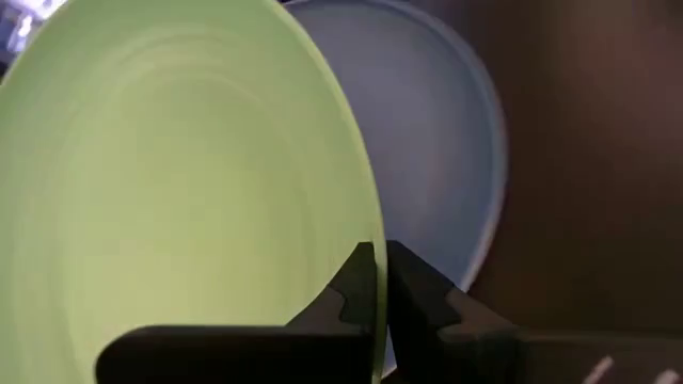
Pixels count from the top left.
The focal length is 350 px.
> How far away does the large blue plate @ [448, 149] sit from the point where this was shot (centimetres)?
Around 18 cm.
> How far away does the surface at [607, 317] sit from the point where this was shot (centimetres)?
Around 14 cm.
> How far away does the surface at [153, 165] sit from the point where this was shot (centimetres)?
Around 16 cm.
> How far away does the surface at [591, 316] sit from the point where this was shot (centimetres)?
Around 14 cm.
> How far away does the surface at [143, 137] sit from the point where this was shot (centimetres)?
Around 16 cm.
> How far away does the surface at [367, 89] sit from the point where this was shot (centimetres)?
Around 22 cm.
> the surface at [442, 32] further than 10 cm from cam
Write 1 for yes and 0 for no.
1
